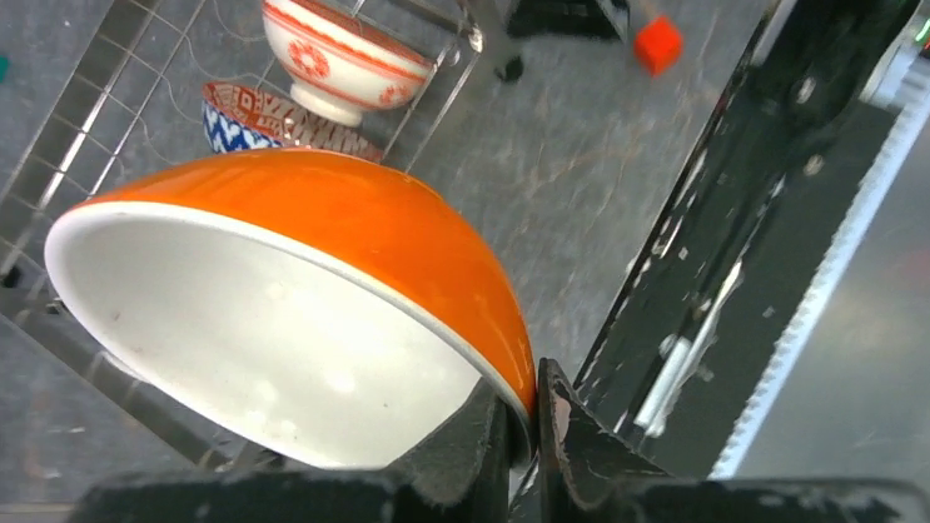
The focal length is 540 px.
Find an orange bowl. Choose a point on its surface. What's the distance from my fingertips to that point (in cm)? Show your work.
Where the fingertips would meet: pixel (524, 370), depth ≈ 14.9 cm
Orange bowl: pixel (278, 275), depth ≈ 15.6 cm
Forward = object depth − fingertip depth = 15.6 − 14.9 = 0.7 cm
Right of the fingertips ≈ -7.1 cm
Down from the fingertips ≈ -2.6 cm
Straight-line distance = √(forward² + right² + down²) = √(0.7² + (-7.1)² + (-2.6)²) = 7.6 cm
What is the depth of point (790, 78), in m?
0.393
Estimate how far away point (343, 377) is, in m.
0.177
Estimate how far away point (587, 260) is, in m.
0.416
